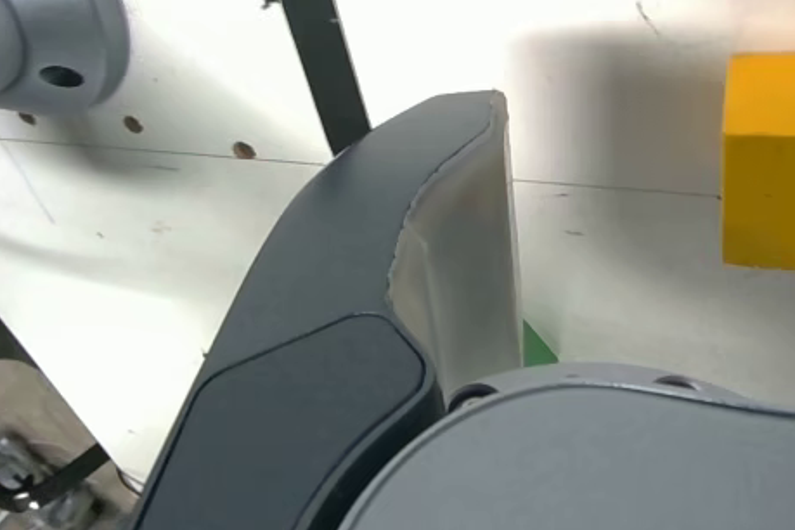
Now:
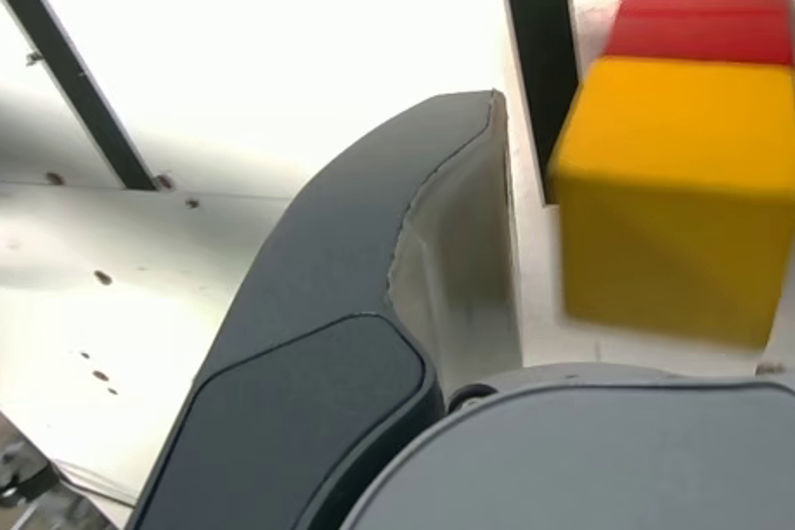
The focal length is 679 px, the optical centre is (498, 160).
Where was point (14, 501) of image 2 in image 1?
[25, 504]
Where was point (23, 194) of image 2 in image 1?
[193, 168]
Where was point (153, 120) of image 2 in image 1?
[409, 81]
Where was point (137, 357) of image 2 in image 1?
hidden
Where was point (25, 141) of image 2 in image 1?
[219, 103]
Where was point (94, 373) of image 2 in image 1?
hidden
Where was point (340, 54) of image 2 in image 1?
[715, 3]
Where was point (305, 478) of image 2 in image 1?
on the gripper
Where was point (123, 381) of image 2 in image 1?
hidden
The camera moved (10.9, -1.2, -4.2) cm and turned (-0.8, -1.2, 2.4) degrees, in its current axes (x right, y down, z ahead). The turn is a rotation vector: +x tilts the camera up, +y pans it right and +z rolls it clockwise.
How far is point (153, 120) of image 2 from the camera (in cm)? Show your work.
Match in image 1: (409, 81)
Lens distortion: small
With the camera's turn undone = (409, 81) rotated by (0.8, 1.2, -2.4) degrees = (420, 75)
Disparity in x = 420 - 153 = 267 px
Pixels from centre = 420 - 498 = -78 px
Depth = (focal length * move right - pixels from centre * move ahead) / disparity = (679 * 10.9 - (-78) * (-4.2)) / 267 = (7401.1 - 327.6) / 267 = 7073.5 / 267 = 26.5 cm
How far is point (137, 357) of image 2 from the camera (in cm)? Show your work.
Match in image 1: hidden, so can't triangulate
Depth ~ 39.2 cm
